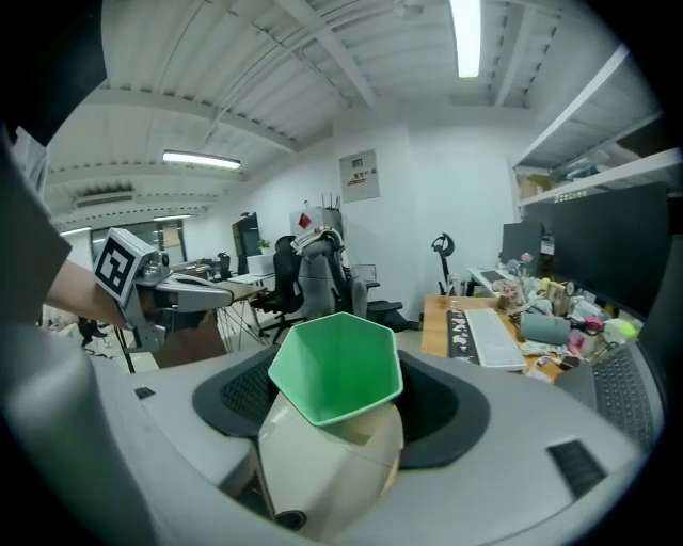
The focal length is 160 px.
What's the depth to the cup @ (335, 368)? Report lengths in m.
0.101 m
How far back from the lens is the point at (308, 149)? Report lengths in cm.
222.5 cm
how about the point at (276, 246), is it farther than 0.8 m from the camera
Yes
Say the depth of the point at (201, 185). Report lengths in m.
3.013 m
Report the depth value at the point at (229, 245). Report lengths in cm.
409.4 cm
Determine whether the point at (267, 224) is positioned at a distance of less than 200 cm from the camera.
No
